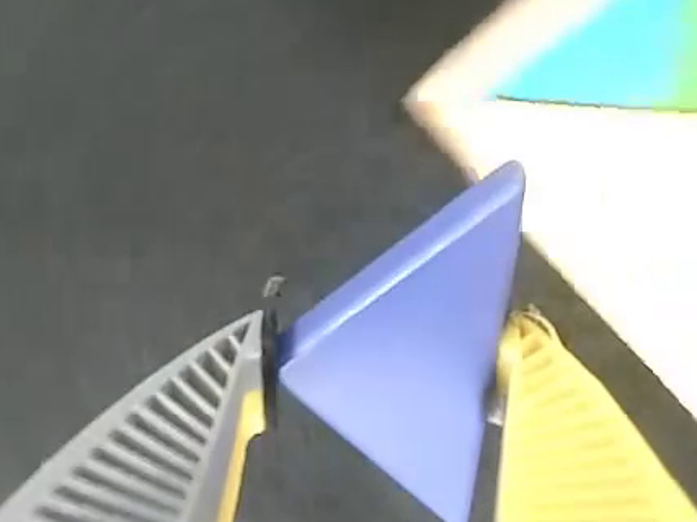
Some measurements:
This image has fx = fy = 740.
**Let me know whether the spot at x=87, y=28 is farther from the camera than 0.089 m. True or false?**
True.

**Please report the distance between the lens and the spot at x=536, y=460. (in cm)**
9.7 cm.

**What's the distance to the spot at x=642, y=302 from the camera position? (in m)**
0.189 m.

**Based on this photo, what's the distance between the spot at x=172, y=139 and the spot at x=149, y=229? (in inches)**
1.0 in.

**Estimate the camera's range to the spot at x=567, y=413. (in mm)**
107 mm.

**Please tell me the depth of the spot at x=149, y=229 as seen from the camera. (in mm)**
186 mm.

